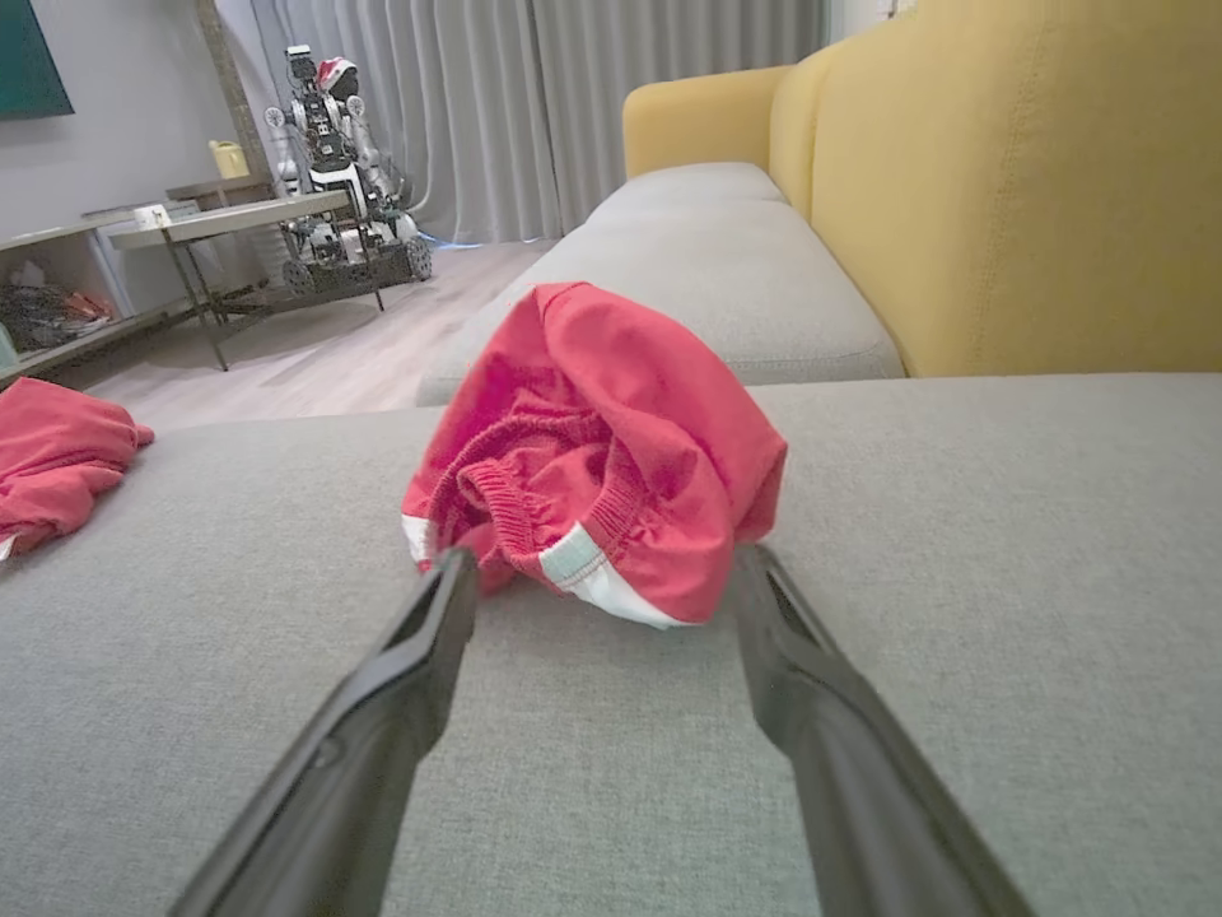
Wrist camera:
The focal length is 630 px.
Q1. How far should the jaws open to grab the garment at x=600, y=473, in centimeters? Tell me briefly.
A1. 11.5 centimeters

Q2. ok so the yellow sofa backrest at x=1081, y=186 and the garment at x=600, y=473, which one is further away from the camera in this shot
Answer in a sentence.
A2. The farther one is the yellow sofa backrest.

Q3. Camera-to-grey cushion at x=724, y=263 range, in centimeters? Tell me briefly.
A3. Roughly 89.4 centimeters.

